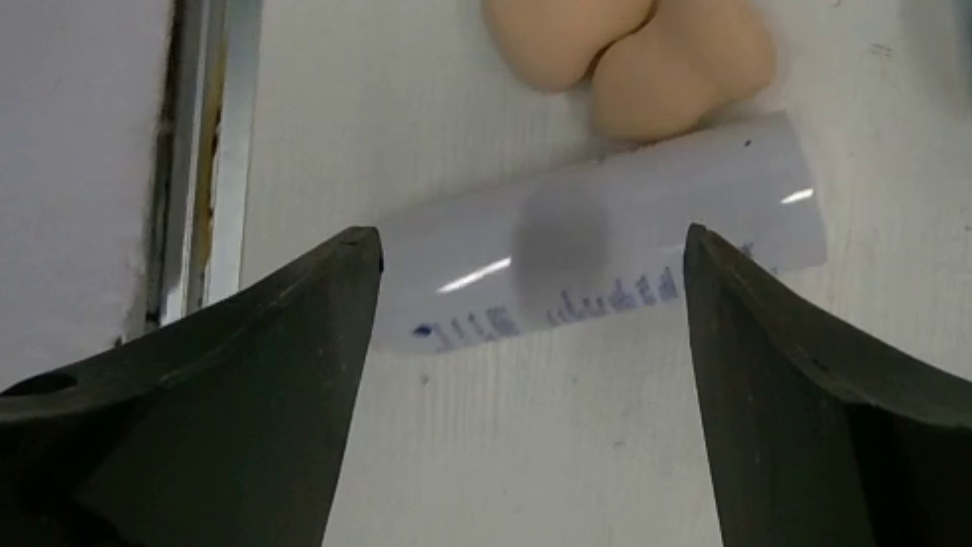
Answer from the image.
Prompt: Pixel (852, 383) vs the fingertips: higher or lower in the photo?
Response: lower

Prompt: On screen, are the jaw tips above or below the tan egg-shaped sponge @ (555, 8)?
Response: below

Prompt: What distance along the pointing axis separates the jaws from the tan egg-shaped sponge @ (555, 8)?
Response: 8.9 centimeters

